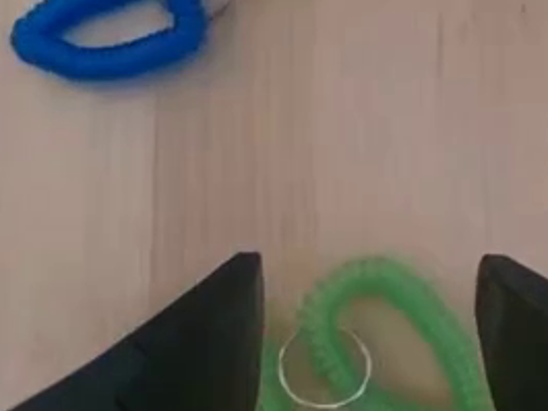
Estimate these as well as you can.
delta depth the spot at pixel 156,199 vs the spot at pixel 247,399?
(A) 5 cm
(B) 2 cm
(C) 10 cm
C
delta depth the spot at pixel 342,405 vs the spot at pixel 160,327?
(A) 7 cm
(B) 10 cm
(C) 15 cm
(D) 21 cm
B
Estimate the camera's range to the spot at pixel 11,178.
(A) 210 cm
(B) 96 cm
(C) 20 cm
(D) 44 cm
C
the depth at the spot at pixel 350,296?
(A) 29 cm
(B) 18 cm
B
